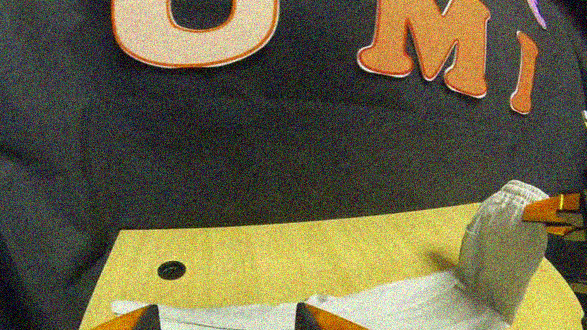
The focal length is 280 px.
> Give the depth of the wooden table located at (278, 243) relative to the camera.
565 millimetres
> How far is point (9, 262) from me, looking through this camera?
270 millimetres
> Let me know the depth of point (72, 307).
356 millimetres
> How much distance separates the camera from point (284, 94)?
460 millimetres
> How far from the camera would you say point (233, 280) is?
434 millimetres
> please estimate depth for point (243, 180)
538 millimetres
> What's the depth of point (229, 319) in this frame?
340 millimetres
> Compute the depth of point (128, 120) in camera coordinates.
401 millimetres
